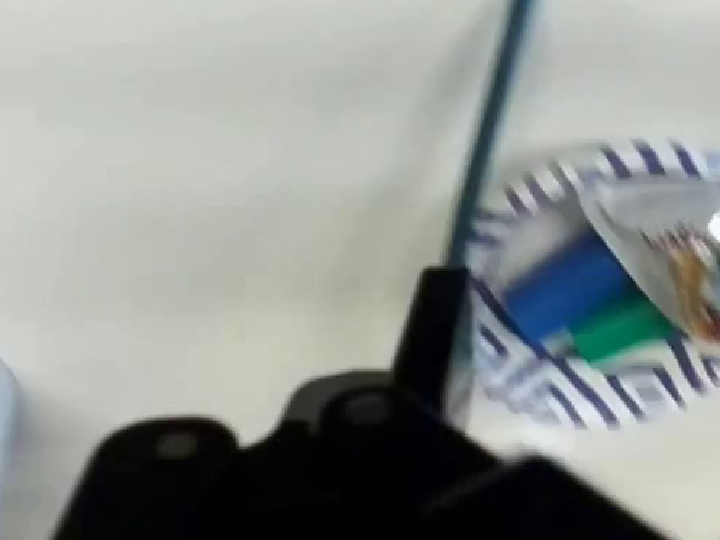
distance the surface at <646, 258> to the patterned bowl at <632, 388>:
87 millimetres
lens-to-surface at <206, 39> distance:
389 millimetres
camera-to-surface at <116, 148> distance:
415 millimetres
